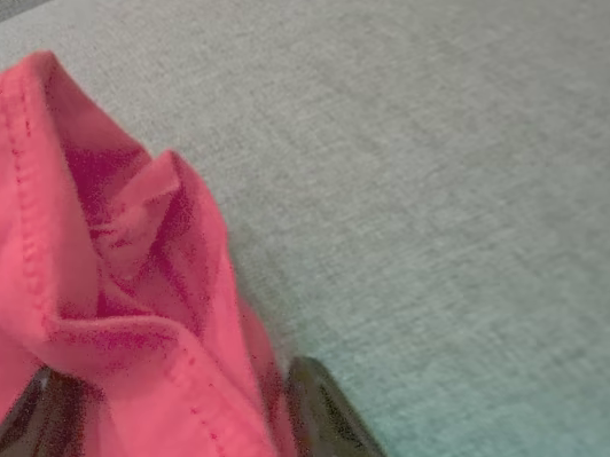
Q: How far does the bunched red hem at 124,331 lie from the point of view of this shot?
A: around 3.3 inches
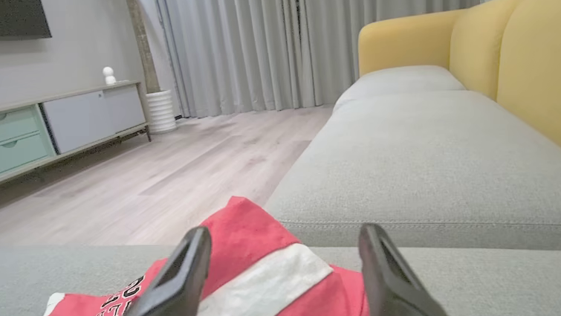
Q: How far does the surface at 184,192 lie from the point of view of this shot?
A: around 69.9 inches
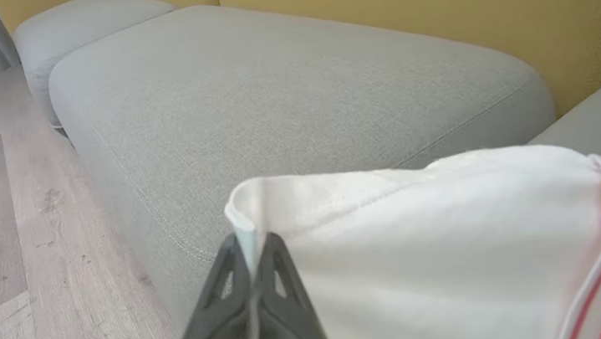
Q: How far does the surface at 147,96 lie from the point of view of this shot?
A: around 27.0 inches
